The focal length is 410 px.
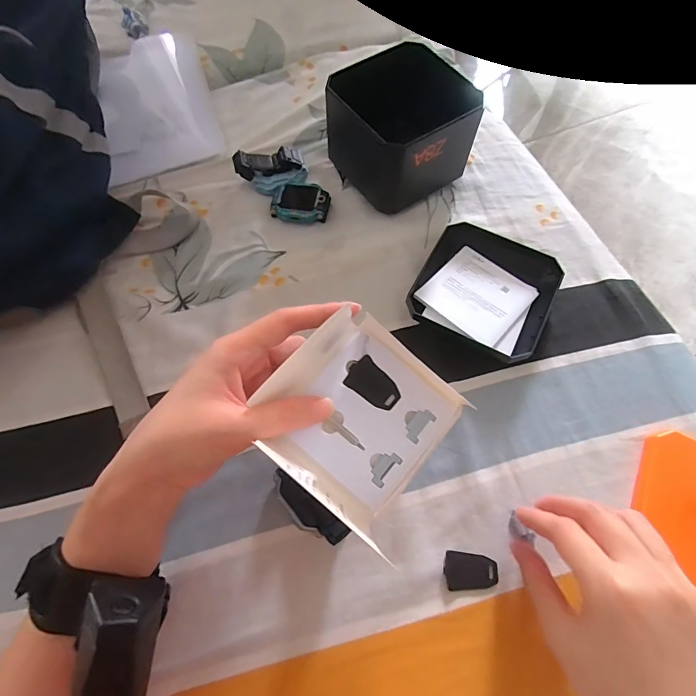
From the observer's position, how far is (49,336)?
1.111 feet

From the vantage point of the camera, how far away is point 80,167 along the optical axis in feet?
1.10

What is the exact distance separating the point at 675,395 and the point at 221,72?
0.58 metres

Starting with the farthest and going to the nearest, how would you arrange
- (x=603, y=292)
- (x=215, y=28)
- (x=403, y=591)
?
1. (x=215, y=28)
2. (x=603, y=292)
3. (x=403, y=591)

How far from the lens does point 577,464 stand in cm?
29.6

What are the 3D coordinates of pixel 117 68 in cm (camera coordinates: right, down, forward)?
(-27.7, -33.6, 49.1)

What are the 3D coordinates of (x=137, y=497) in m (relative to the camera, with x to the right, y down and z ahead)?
(-0.111, 0.079, 0.215)

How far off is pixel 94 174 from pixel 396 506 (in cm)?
36.6

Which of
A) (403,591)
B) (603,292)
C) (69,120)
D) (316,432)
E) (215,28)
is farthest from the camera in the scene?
(215,28)

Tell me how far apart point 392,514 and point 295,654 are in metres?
0.10

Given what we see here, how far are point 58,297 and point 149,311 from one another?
7.1cm

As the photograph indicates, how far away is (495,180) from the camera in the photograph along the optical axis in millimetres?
409

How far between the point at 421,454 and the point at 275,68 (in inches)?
19.93

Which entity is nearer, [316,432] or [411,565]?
[316,432]

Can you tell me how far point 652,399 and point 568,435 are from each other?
78 mm

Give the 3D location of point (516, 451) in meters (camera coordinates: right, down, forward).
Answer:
(0.123, 0.075, 0.299)

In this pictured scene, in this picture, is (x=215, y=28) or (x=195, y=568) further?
(x=215, y=28)

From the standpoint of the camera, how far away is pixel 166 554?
27.4 centimetres

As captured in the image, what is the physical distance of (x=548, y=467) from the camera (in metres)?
0.29

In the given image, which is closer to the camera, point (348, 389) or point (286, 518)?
point (348, 389)

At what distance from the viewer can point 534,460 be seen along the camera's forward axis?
297 mm

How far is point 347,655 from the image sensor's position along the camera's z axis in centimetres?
25.5

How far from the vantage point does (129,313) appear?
35.4cm
